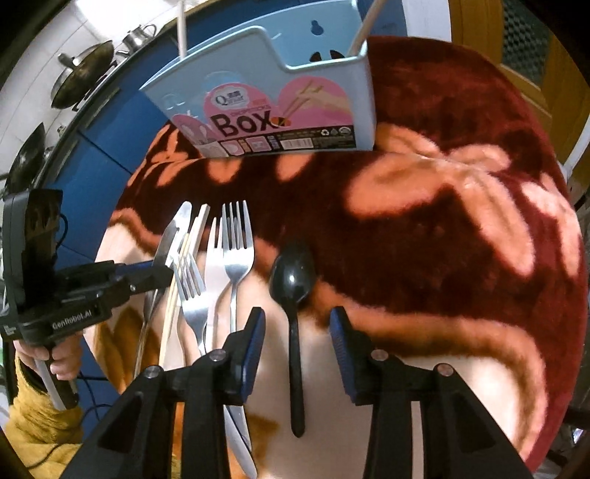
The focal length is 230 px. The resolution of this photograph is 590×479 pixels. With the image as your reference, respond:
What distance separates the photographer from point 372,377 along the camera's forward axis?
0.229 ft

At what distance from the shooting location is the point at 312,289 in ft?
0.418

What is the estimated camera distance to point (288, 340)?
123 millimetres

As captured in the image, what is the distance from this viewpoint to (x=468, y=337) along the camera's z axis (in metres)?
0.089

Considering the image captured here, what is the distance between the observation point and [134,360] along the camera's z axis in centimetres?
16.2

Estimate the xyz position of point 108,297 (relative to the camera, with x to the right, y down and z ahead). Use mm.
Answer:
(-127, 29, 113)

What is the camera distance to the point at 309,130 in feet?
0.495

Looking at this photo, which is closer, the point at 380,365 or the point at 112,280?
the point at 380,365

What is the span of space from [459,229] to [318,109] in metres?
0.119

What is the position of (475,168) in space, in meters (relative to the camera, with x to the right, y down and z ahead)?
(0.130, -0.064, 0.117)

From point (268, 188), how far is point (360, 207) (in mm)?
72

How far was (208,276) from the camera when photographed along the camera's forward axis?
0.155m

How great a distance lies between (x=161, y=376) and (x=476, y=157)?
0.814 feet

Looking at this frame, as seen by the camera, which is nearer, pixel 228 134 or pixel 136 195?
pixel 228 134

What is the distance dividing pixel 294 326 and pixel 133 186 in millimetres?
327

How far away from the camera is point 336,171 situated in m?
0.152

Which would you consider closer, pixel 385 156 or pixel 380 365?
pixel 380 365

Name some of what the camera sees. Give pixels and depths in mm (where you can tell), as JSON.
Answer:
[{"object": "wooden door", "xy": [534, 48]}, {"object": "pale blue utensil box", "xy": [257, 92], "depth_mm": 122}, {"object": "red flowered blanket", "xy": [423, 228], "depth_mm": 118}, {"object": "chopstick", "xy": [363, 29]}, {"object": "black spoon", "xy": [292, 276], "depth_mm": 125}]
